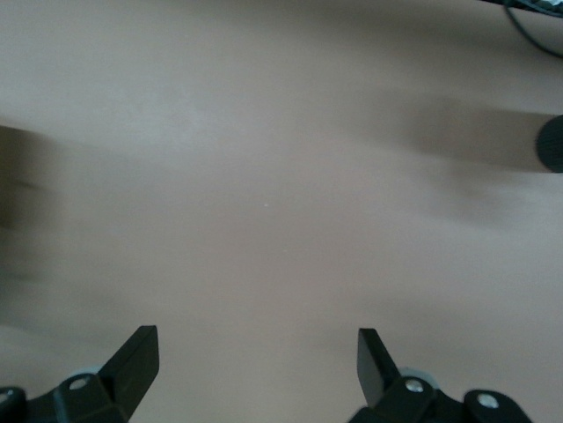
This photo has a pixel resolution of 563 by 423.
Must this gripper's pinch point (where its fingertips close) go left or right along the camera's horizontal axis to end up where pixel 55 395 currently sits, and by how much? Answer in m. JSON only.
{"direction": "left", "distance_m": 0.057}

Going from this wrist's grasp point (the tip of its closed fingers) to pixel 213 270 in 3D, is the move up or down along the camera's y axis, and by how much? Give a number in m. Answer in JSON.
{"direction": "down", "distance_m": 0.043}

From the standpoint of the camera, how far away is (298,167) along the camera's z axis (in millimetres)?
583

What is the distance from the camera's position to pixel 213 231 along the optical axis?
0.597 m

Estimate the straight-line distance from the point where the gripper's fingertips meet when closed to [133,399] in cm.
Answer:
6.0

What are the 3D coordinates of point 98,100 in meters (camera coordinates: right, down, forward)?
(-0.323, -0.195, 0.590)

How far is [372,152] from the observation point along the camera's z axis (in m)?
0.575

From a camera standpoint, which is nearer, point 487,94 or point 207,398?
point 487,94

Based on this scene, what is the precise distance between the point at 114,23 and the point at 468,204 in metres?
0.679

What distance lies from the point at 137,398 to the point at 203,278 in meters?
0.485

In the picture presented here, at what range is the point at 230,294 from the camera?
60.3 centimetres

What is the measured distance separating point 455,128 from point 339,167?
203 millimetres

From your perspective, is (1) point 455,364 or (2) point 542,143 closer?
(2) point 542,143

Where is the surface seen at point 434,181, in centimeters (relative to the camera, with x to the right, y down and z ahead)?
(25.4, -5.4, 57.4)

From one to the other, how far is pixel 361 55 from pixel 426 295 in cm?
42.4

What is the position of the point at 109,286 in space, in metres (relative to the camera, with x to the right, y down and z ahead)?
(-0.315, 0.134, 0.612)

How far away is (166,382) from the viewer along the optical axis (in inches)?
24.38

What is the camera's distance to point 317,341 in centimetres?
60.1

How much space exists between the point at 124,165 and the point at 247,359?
0.408 m

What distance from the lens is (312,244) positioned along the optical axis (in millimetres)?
590

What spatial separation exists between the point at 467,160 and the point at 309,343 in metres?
0.415

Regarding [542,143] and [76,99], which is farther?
[76,99]

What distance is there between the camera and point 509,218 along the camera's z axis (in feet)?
1.879

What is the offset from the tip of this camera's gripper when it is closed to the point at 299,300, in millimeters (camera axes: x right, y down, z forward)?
(39, 95, 434)

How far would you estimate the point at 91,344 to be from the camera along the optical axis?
0.621 metres
